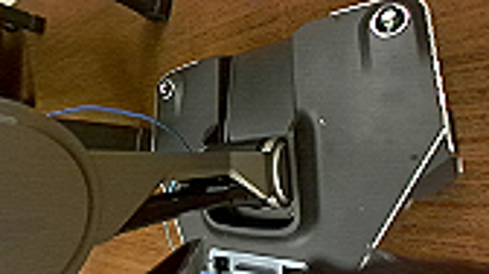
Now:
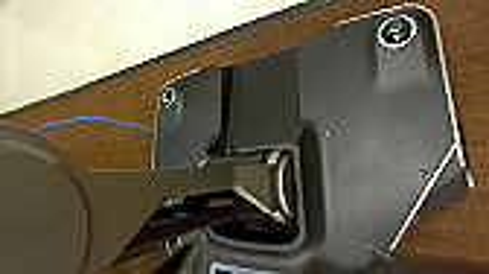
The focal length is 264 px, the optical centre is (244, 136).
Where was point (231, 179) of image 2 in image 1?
[227, 164]
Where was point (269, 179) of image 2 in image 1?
[264, 164]
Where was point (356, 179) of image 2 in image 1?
[349, 165]
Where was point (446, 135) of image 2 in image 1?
[435, 122]
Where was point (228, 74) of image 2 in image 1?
[225, 65]
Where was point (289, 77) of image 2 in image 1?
[285, 67]
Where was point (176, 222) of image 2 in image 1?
[174, 204]
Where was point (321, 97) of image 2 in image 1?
[316, 86]
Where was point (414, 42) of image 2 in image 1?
[406, 30]
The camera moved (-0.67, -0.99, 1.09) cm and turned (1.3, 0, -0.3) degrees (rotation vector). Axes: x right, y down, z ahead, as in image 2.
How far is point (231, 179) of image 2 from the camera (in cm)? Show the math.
In image 1: (227, 164)
Lens distortion: small
Corrected for the turn = (227, 164) rotated by (-1.3, 0, 0.3) degrees = (227, 170)
Shift in y = 170 - 179 = -9 px, too small to triangulate
Depth by eye: about 35.7 cm
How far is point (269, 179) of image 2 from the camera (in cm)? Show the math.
In image 1: (264, 164)
Lens distortion: small
Corrected for the turn = (264, 164) rotated by (-1.3, 0, 0.3) degrees = (264, 170)
Shift in y = 170 - 179 = -9 px, too small to triangulate
Depth by eye: about 40.9 cm
